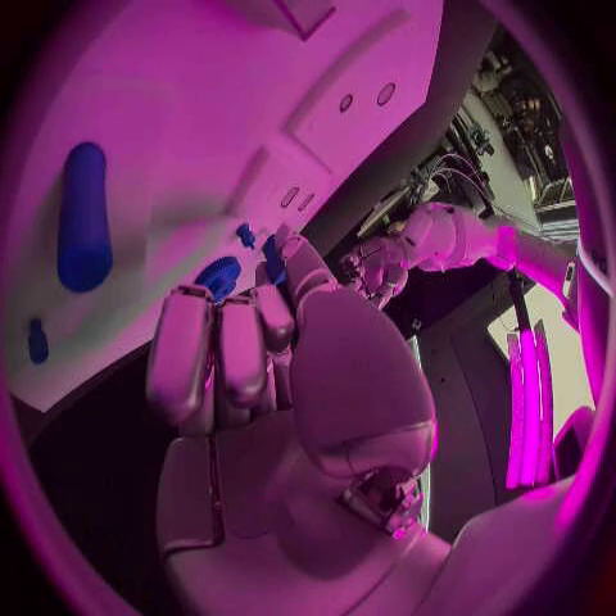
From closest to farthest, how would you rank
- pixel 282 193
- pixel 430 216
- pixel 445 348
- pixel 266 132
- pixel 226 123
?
pixel 226 123 < pixel 266 132 < pixel 282 193 < pixel 430 216 < pixel 445 348

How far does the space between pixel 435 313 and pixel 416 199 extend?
1708mm

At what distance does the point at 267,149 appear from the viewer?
3.73 inches

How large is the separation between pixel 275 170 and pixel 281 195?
3.3 centimetres

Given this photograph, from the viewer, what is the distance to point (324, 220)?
0.315 m

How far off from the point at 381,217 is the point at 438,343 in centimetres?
175.2

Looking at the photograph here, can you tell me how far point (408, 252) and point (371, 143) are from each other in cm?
16.7

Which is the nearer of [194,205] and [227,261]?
[194,205]

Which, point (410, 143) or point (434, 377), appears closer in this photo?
point (410, 143)

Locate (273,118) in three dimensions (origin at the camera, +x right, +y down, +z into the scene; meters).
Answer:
(-0.017, -0.089, 0.078)

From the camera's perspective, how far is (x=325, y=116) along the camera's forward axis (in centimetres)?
9.2

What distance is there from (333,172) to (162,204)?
17.3 cm

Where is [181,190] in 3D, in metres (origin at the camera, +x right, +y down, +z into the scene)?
(-0.066, -0.051, 0.073)

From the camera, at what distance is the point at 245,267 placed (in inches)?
9.40

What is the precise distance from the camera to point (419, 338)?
238.4cm

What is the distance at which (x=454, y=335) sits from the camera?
183.4cm

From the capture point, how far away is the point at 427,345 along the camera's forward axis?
2191mm

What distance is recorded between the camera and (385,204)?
1.334 metres

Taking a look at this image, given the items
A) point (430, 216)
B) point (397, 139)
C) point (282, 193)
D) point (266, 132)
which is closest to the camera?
point (266, 132)

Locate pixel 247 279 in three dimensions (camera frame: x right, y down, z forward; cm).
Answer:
(-9.3, -3.7, 27.7)

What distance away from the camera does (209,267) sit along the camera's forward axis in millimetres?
161

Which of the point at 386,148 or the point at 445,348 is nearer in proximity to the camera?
the point at 386,148

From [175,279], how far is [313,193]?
163mm
